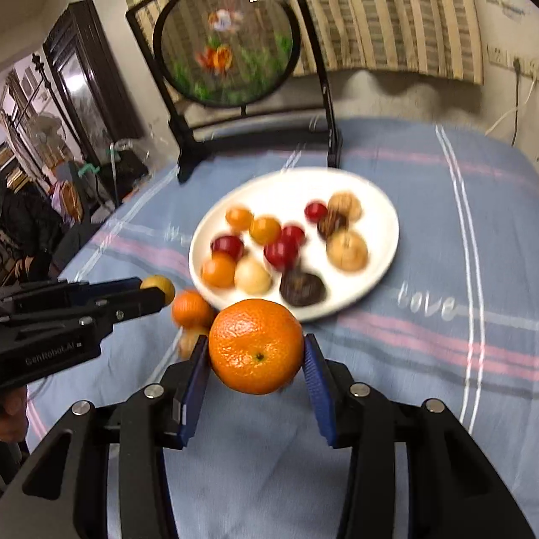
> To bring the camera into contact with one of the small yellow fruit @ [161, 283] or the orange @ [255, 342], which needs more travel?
The small yellow fruit.
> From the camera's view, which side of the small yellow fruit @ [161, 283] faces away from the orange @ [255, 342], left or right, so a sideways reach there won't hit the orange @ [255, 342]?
Left.
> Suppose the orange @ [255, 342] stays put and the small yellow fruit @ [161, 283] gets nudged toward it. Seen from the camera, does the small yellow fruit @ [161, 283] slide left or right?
Right.
